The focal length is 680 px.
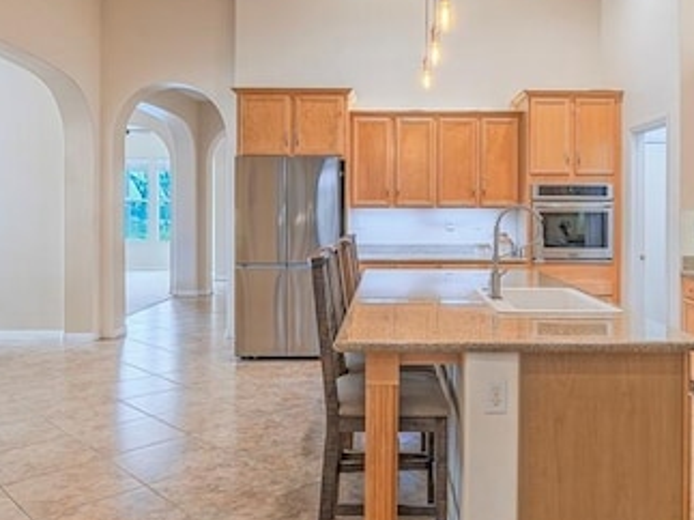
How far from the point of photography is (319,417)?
13.9 ft

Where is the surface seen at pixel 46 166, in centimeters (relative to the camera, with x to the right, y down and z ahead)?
(-285, -91, 672)

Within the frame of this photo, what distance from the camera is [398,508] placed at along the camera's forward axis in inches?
94.7

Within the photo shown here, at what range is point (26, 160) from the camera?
6.72m

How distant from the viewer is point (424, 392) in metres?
2.64

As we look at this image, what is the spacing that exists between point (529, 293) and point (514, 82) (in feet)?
11.3

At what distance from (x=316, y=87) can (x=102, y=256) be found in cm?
257

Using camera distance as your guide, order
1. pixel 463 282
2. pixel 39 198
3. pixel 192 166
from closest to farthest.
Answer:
1. pixel 463 282
2. pixel 39 198
3. pixel 192 166

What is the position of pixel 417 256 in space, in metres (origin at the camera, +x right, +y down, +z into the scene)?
(0.65, -0.04, 6.03)

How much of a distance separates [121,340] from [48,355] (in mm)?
726

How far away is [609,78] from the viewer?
5.81 m

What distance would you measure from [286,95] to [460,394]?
402 centimetres

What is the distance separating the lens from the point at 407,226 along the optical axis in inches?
250

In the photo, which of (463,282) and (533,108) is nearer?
(463,282)

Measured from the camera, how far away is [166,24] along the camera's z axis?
6.48 meters

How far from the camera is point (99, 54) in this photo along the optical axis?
649 cm

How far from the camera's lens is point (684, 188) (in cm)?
444

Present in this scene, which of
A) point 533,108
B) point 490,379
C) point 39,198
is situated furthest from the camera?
point 39,198

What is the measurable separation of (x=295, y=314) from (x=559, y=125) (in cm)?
275

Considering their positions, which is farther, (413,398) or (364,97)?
(364,97)

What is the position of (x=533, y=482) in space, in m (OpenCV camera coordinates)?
(0.62, 0.72, 2.23)

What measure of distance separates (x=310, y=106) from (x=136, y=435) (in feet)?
9.83
